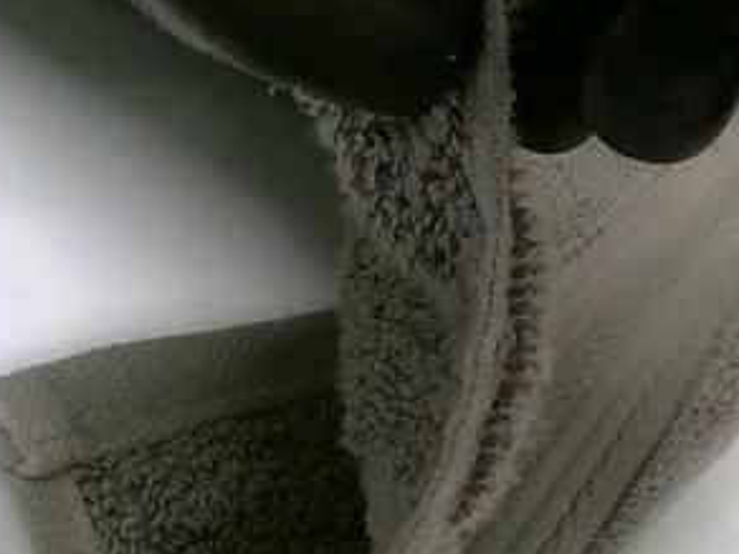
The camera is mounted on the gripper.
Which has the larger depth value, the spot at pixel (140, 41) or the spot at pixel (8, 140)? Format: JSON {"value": "spot at pixel (140, 41)"}
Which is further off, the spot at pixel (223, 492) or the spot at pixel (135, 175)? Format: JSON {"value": "spot at pixel (135, 175)"}
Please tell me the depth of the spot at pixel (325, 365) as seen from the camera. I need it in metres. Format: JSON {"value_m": 0.174}
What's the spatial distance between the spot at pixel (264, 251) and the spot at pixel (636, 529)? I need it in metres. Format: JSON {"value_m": 0.087}
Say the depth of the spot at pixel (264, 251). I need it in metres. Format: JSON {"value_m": 0.195}
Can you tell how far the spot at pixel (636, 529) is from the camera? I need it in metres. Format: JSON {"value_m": 0.182}
